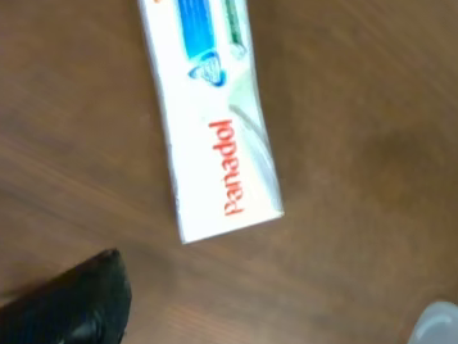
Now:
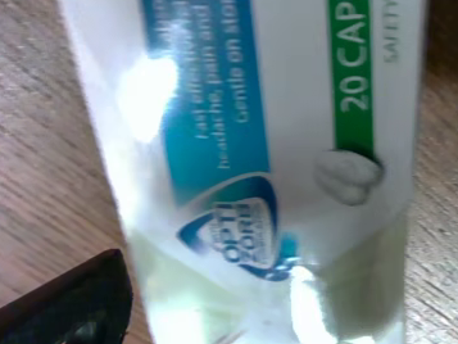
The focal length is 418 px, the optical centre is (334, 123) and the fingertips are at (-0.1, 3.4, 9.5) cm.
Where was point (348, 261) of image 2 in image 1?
[241, 80]
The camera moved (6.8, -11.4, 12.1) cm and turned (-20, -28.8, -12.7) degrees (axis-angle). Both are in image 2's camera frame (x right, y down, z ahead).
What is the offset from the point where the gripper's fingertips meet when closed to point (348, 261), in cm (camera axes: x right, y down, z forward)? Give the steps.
In image 1: (241, 80)
Lens distortion: small
Corrected for the turn = (241, 80) rotated by (20, 28.8, 12.7) degrees = (490, -82)
Disparity in y = -82 − 261 = -343 px
Pixels from centre = -82 − 123 = -205 px
Depth = (focal length × move down − pixels from centre × move ahead) / disparity = (418 × (-11.4) − (-205) × 12.1) / (-343) = (-4765.2 − (-2480.5)) / (-343) = -2284.7 / (-343) = 6.7 cm
Right of the camera = (x − centre x) × depth / focal length = (348 − 334) × 6.7 / 418 = 0.2 cm
Down from the camera = (y − centre y) × depth / focal length = (261 − 123) × 6.7 / 418 = 2.2 cm
Offset = (right, down, depth) − fingertips = (0.2, 2.2, 6.7) − (-0.1, 3.4, 9.5) = (0.3, -1.2, -2.8) cm
Would the fingertips close on that exact spot? no
